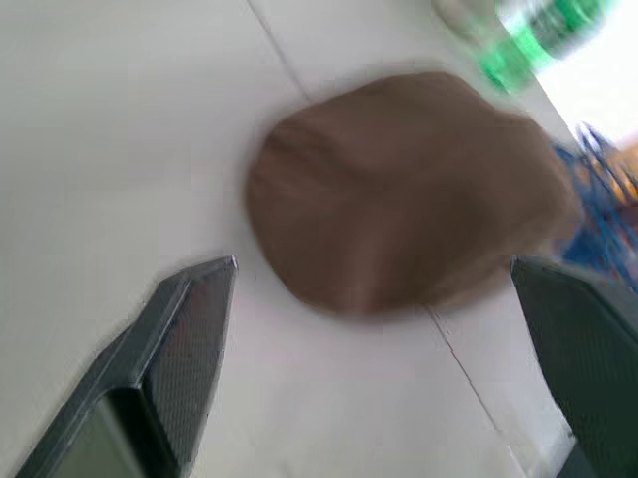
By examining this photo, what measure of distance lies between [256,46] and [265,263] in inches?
7.92

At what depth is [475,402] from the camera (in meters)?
0.314

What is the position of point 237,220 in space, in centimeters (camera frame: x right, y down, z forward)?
(-5.2, -1.2, 26.9)

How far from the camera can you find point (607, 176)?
46.9 cm

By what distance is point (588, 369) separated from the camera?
0.232 ft

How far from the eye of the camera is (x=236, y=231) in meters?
0.264

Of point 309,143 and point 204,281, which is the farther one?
point 309,143

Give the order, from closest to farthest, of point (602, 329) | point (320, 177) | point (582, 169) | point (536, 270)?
point (602, 329) → point (536, 270) → point (320, 177) → point (582, 169)

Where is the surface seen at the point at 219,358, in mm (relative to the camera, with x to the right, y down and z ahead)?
(-21, 27, 88)

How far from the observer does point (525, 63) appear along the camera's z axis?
51.5cm

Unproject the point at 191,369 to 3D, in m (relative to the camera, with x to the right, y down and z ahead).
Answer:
(-0.022, 0.024, 0.072)

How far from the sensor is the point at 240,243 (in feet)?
0.861

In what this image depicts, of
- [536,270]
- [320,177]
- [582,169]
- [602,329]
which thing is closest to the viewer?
[602,329]

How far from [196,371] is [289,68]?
0.330m

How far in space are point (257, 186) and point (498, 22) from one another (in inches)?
16.55

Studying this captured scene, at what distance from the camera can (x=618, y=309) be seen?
6.5cm

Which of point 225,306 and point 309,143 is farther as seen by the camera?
point 309,143

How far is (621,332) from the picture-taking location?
0.065 metres

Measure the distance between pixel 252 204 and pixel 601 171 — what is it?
1.473 feet

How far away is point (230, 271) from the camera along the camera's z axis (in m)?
0.096

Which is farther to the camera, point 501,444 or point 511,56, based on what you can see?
point 511,56

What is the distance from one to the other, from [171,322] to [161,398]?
0.012m

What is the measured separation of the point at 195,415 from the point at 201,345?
13 millimetres
